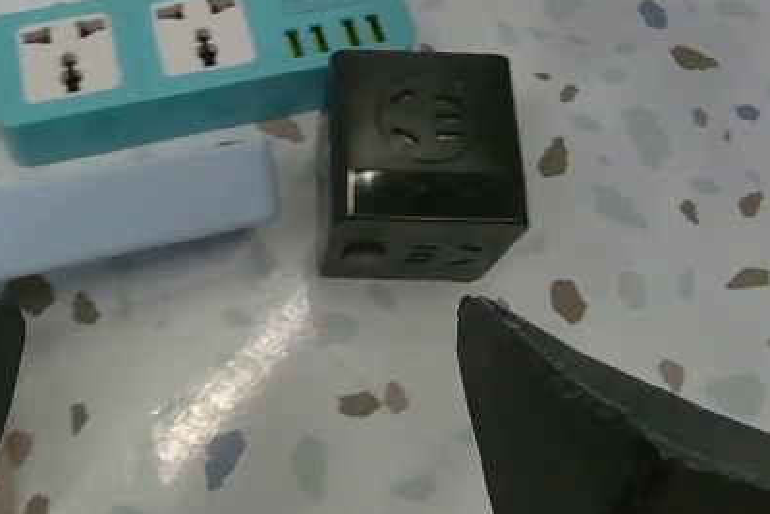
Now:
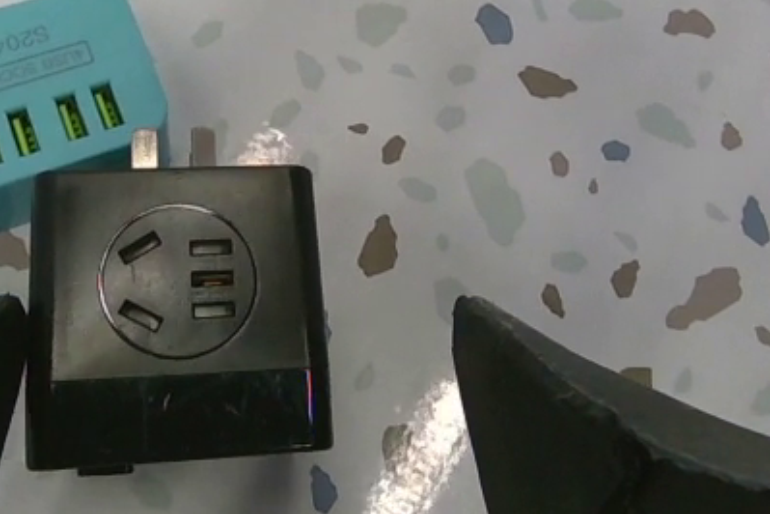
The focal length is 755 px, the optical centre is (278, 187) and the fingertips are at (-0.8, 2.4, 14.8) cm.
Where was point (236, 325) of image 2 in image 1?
[466, 146]
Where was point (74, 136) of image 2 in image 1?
[352, 45]
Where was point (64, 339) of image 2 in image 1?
[357, 145]
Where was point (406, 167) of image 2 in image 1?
[577, 106]
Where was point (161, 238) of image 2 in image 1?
[415, 93]
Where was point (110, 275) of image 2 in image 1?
[383, 111]
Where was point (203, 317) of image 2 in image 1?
[444, 140]
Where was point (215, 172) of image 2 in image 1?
[450, 56]
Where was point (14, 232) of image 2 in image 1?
[291, 118]
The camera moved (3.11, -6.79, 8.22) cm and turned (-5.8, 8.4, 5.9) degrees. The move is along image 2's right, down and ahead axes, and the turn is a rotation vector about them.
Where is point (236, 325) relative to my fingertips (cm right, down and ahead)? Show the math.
Same point in image 1: (466, 146)
Lens distortion: small
With the camera's turn undone = (466, 146) rotated by (5.8, -8.4, -5.9) degrees = (344, 57)
Shift in y = 57 - 325 = -268 px
Pixels from centre = 57 - 187 = -130 px
Depth = (focal length · move down - pixels from centre · move ahead) / shift = (755 · (-6.79) - (-130) · 8.22) / (-268) = (-5126.45 - (-1068.6)) / (-268) = -4057.85 / (-268) = 15.1 cm
Right of the camera = (x - centre x) · depth / focal length = (236 - 278) · 15.1 / 755 = -0.8 cm
Down from the camera = (y - centre y) · depth / focal length = (325 - 187) · 15.1 / 755 = 2.8 cm
Offset = (right, down, depth) - fingertips = (-0.8, 2.8, 15.1) - (-0.8, 2.4, 14.8) = (0.0, 0.4, 0.3) cm
Between the fingers? yes
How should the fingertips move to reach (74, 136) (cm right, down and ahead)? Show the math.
Same point in image 1: (352, 45)
Lens distortion: small
With the camera's turn undone = (352, 45) rotated by (5.8, -8.4, -5.9) degrees = (222, -37)
Shift in y = -37 - 136 = -173 px
Pixels from centre = -37 - 187 = -224 px
Depth = (focal length · move down - pixels from centre · move ahead) / shift = (755 · (-6.79) - (-224) · 8.22) / (-173) = (-5126.45 - (-1841.28)) / (-173) = -3285.17 / (-173) = 19.0 cm
Right of the camera = (x - centre x) · depth / focal length = (74 - 278) · 19.0 / 755 = -5.1 cm
Down from the camera = (y - centre y) · depth / focal length = (136 - 187) · 19.0 / 755 = -1.3 cm
Offset = (right, down, depth) - fingertips = (-5.1, -1.3, 19.0) - (-0.8, 2.4, 14.8) = (-4.3, -3.7, 4.2) cm
Between the fingers? no
